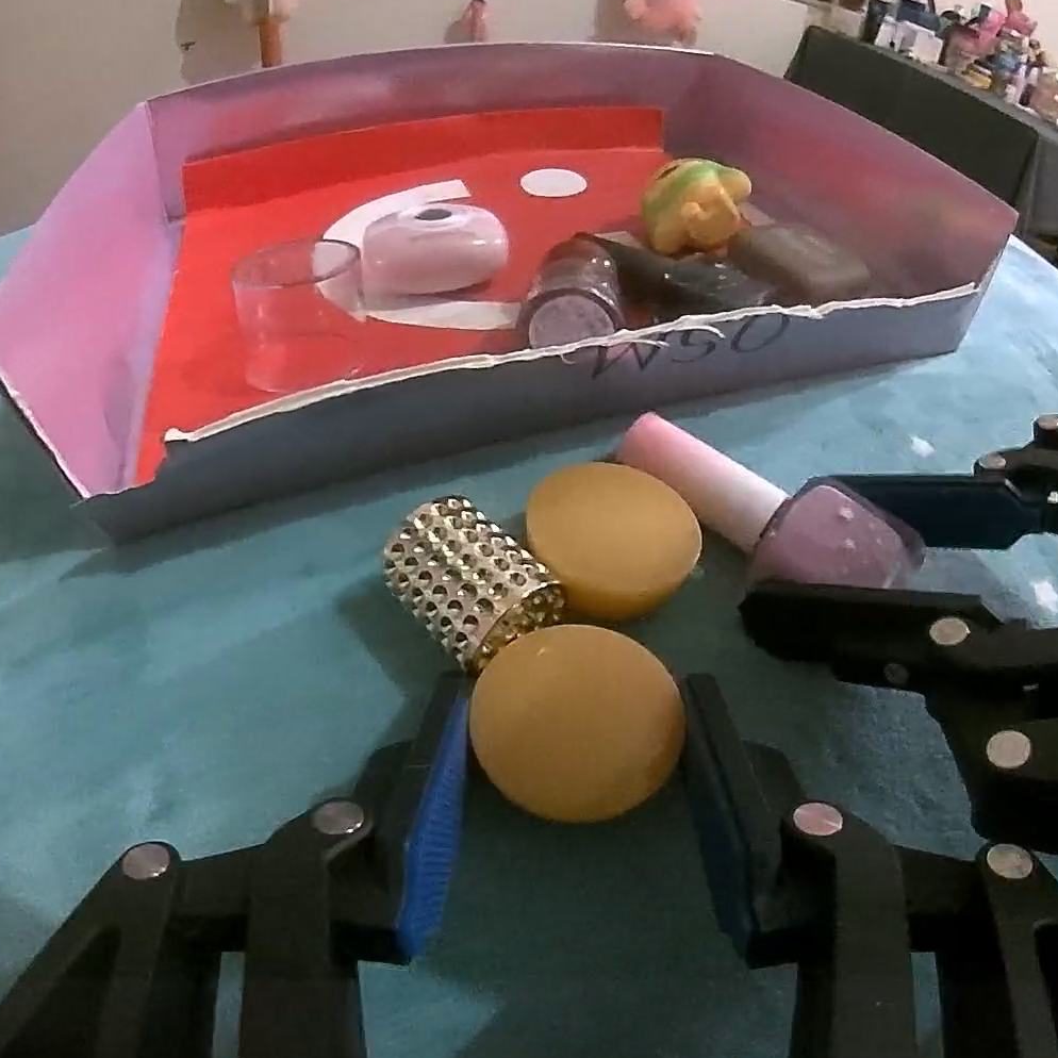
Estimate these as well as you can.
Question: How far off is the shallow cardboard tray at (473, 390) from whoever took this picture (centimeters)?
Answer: 14.0 centimeters or so.

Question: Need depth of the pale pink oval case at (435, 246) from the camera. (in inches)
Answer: Maybe 7.8 inches.

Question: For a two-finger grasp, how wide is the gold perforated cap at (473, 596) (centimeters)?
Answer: 3.3 centimeters

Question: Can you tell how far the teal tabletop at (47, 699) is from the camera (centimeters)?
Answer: Roughly 11.0 centimeters.

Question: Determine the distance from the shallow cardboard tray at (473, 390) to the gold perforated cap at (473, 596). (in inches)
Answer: Looks like 1.8 inches.

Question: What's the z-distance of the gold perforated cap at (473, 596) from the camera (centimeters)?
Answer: The depth is 12.0 centimeters.

